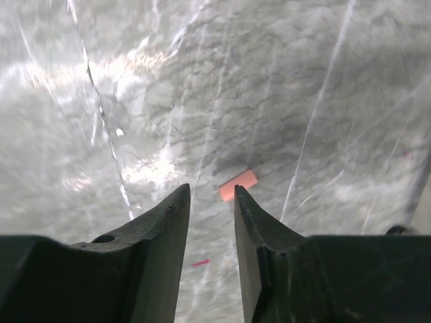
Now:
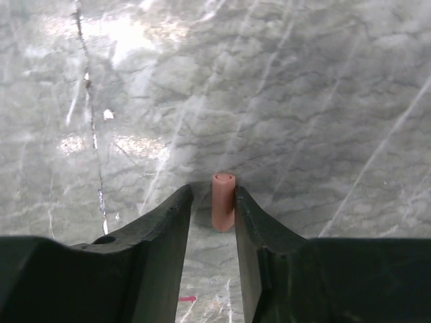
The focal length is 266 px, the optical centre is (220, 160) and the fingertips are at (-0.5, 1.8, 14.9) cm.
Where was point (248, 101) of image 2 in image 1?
[213, 103]
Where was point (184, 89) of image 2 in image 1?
[168, 103]
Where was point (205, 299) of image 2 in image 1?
[216, 260]
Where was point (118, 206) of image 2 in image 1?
[137, 198]
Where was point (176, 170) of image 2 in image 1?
[174, 162]
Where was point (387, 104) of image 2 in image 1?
[308, 85]
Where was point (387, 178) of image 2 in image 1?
[325, 136]
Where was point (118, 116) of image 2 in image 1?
[126, 131]
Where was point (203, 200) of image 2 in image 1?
[198, 180]
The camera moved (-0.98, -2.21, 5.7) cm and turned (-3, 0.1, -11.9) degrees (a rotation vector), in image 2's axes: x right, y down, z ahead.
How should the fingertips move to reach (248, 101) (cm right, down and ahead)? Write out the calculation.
Same point in image 1: (213, 103)
Lens distortion: small
Corrected for the turn = (213, 103) rotated by (3, -0.1, 11.9) degrees = (226, 88)
Shift in x = 226 - 248 = -22 px
Pixels from centre = 226 - 220 = 6 px
Depth = (focal length * move right - pixels from centre * move ahead) / shift = (266 * (-0.98) - 6 * 5.7) / (-22) = (-260.68 - 34.2) / (-22) = -294.88 / (-22) = 13.4 cm
Right of the camera = (x - centre x) * depth / focal length = (248 - 220) * 13.4 / 266 = 1.4 cm
Down from the camera = (y - centre y) * depth / focal length = (101 - 160) * 13.4 / 266 = -3.0 cm
From the fingertips = (right, down, depth) - fingertips = (1.4, -3.0, 13.4) - (-0.5, 1.8, 14.9) = (1.9, -4.8, -1.5) cm
Between the fingers? no
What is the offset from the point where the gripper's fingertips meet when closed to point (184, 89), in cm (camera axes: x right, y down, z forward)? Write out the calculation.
Same point in image 1: (168, 103)
Lens distortion: small
Corrected for the turn = (168, 103) rotated by (3, -0.1, 11.9) degrees = (181, 79)
Shift in y = 79 - 89 = -10 px
Pixels from centre = 79 - 160 = -81 px
Depth = (focal length * move down - pixels from centre * move ahead) / shift = (266 * (-2.21) - (-81) * 5.7) / (-10) = (-587.86 - (-461.7)) / (-10) = -126.16 / (-10) = 12.6 cm
Right of the camera = (x - centre x) * depth / focal length = (184 - 220) * 12.6 / 266 = -1.7 cm
Down from the camera = (y - centre y) * depth / focal length = (89 - 160) * 12.6 / 266 = -3.4 cm
From the fingertips = (right, down, depth) - fingertips = (-1.7, -3.4, 12.6) - (-0.5, 1.8, 14.9) = (-1.2, -5.2, -2.3) cm
Between the fingers? no
